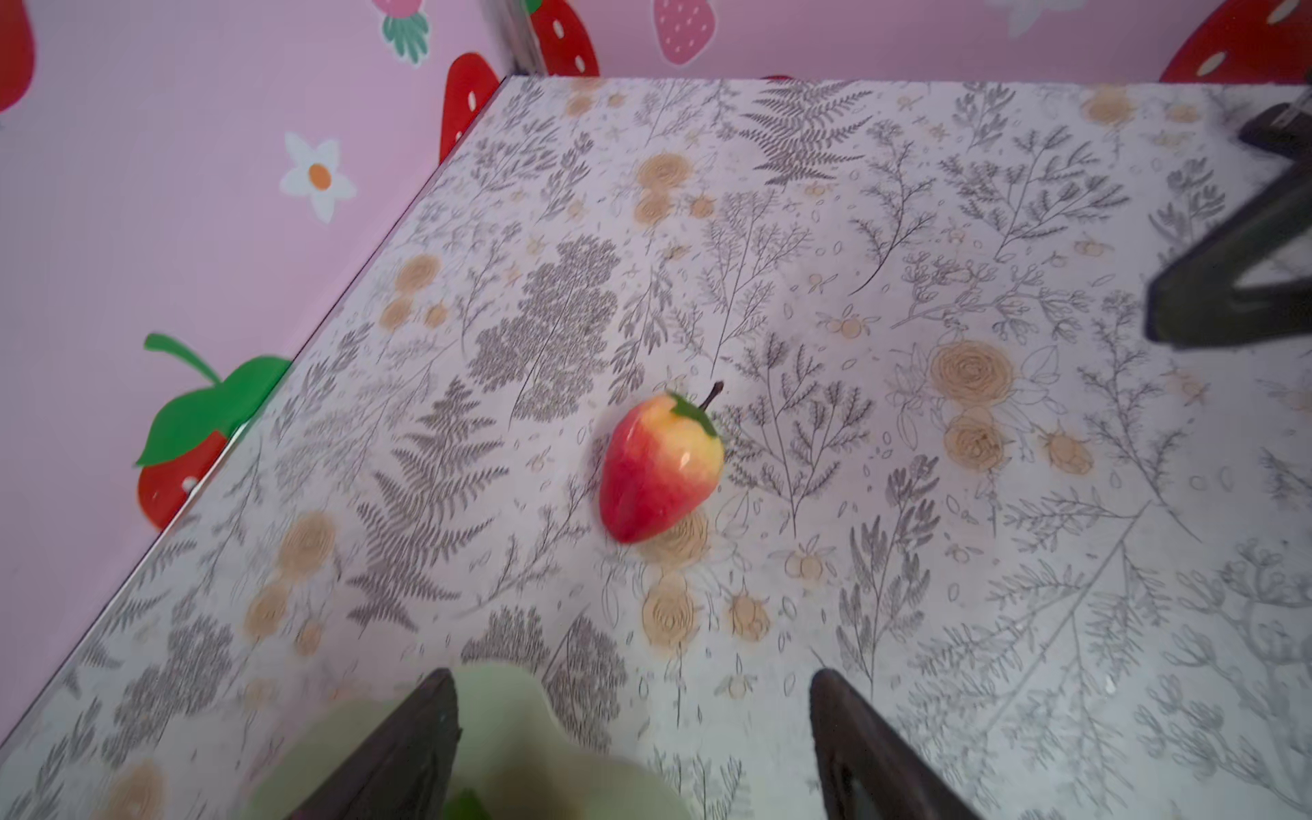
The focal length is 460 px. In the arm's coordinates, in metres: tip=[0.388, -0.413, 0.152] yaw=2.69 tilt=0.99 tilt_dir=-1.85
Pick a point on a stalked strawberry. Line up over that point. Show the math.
Stalked strawberry: pixel (663, 465)
Going straight down, the gripper lands at: (712, 694)
Offset right in the picture ≈ -0.011 m
Offset up in the picture ≈ 0.089 m
Picture right, in the arm's axes = (cos(yaw), sin(yaw)) = (cos(2.69), sin(2.69)) = (-0.900, 0.436)
Picture up, in the arm's axes = (-sin(yaw), cos(yaw)) = (-0.436, -0.900)
Move = offset right * picture right + offset up * picture up = -0.011 * (-0.900, 0.436) + 0.089 * (-0.436, -0.900) = (-0.029, -0.085) m
Target = tip + move = (0.388, -0.413) + (-0.029, -0.085) = (0.359, -0.498) m
Distance to move = sqrt((-0.029)^2 + (-0.085)^2) = 0.090 m
Lined up before the move (within 0.02 m)? 0.090 >= 0.02, so no
